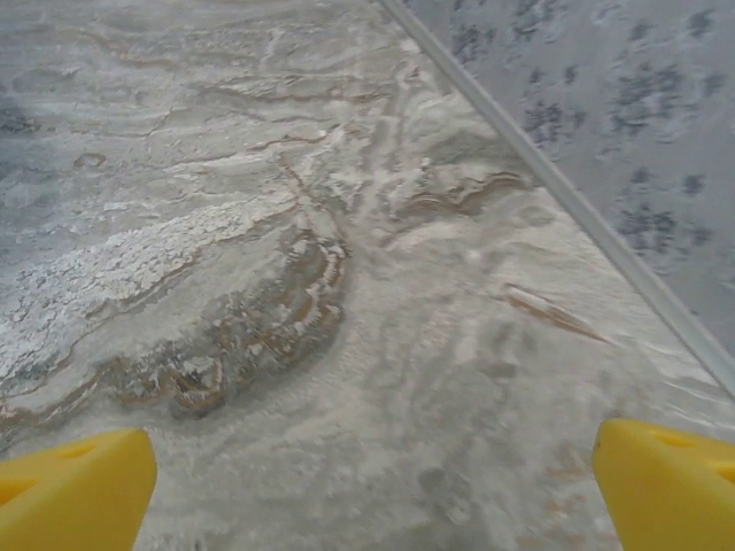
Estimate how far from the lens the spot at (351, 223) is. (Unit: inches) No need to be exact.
Around 9 inches.
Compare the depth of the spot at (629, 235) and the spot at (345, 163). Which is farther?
The spot at (629, 235).
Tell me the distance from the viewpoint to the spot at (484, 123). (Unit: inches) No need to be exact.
Around 12 inches.
